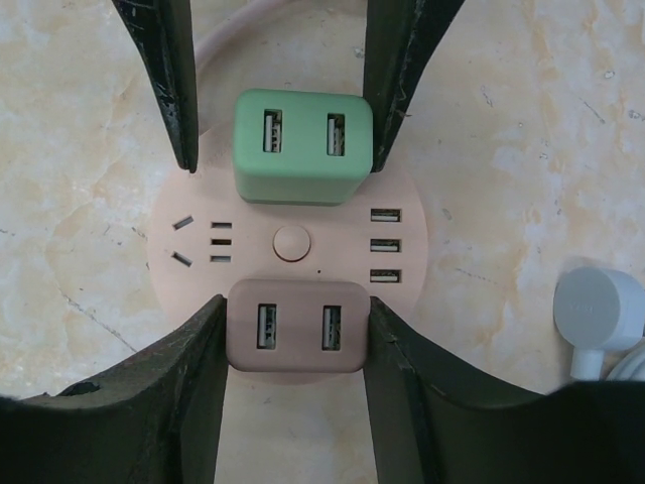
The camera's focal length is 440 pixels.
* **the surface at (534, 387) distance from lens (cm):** 20.8
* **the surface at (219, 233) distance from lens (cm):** 16.4
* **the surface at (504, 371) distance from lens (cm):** 20.6
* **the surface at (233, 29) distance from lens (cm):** 20.0
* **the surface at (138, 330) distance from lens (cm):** 18.5
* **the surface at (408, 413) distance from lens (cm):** 8.2
